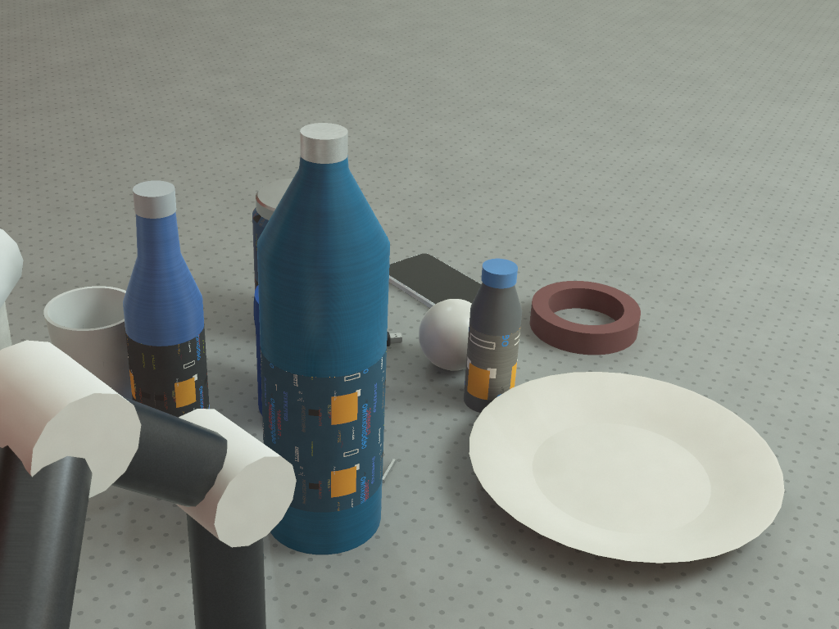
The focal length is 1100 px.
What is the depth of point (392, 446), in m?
0.93
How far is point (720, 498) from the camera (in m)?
0.88
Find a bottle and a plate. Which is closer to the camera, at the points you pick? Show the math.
Bottle: pixel (325, 347), depth ≈ 72.3 cm
Plate: pixel (626, 467), depth ≈ 91.2 cm
Comparison: 72.3 < 91.2
Closer: bottle
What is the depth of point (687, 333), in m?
1.12
